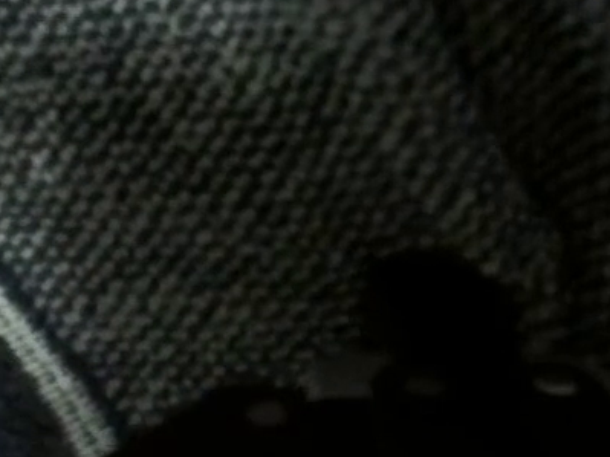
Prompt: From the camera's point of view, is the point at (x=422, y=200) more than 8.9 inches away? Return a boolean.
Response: false

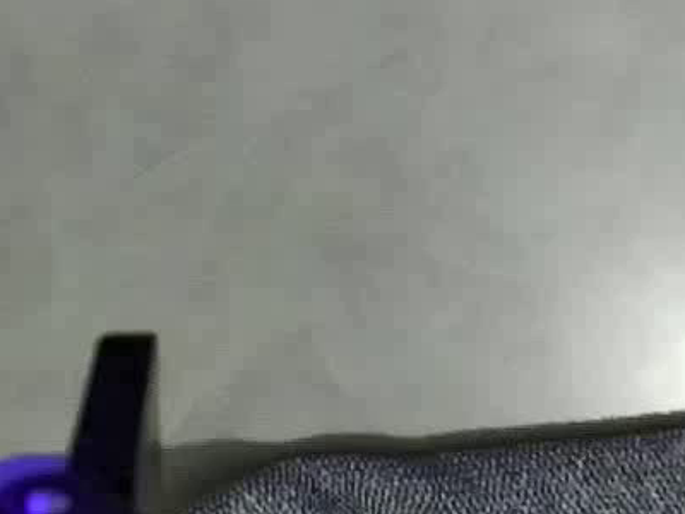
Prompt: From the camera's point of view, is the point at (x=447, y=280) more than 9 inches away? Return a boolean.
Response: true

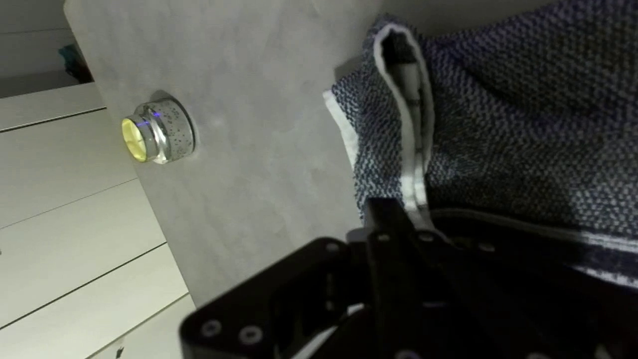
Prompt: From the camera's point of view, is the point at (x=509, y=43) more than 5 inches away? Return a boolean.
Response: true

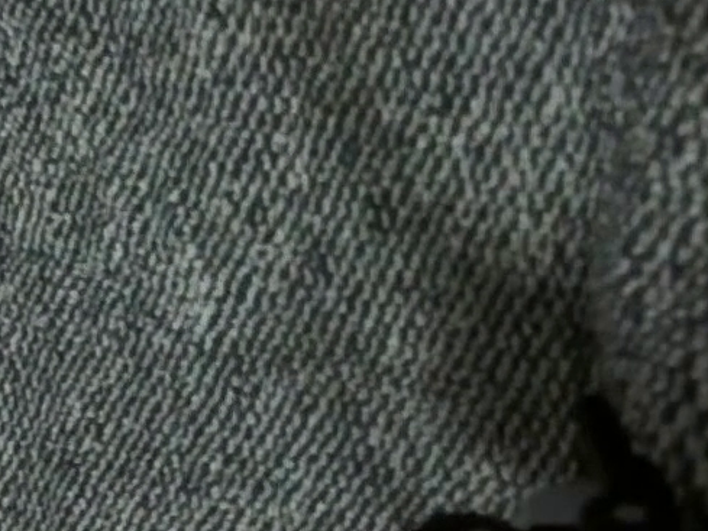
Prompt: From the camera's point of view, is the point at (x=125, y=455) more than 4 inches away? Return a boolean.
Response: true

